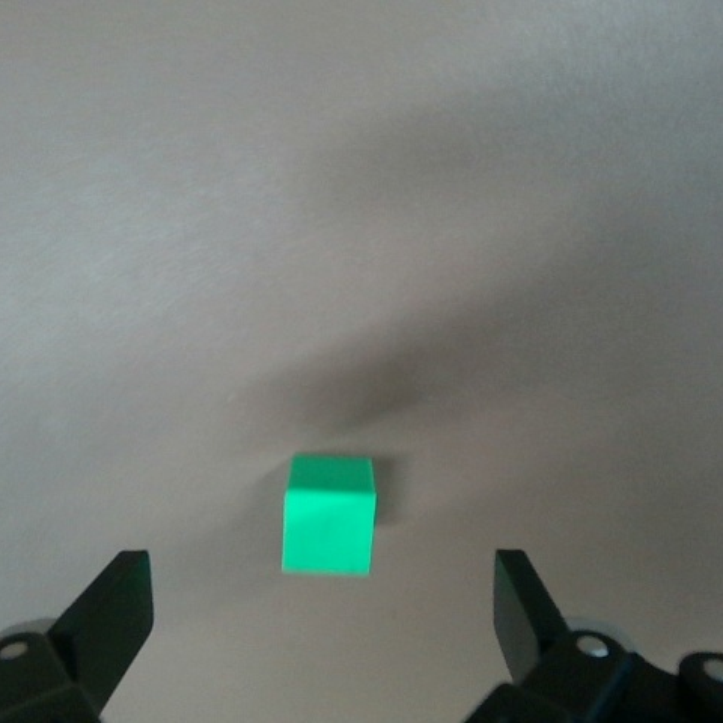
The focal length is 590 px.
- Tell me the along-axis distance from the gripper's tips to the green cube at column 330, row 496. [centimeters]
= 6.4
